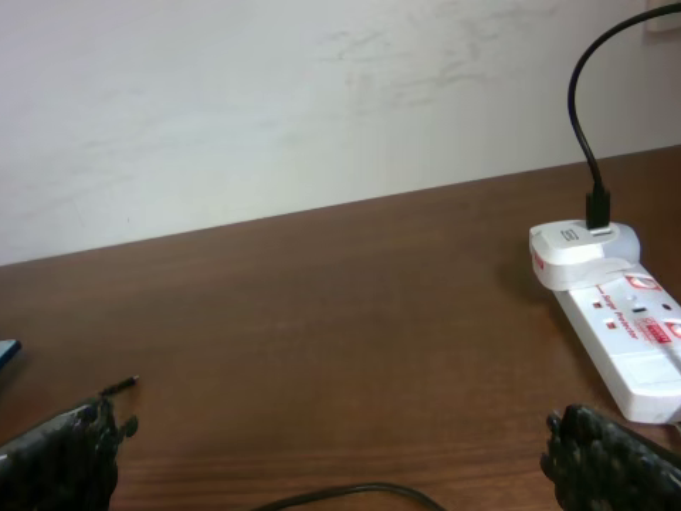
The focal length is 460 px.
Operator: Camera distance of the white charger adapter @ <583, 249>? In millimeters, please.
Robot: 331
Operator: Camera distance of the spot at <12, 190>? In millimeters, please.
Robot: 643
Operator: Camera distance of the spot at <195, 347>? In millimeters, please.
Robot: 419
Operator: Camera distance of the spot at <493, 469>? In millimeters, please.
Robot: 259
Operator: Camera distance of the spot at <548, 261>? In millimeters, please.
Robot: 339
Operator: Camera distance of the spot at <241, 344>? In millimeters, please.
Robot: 409
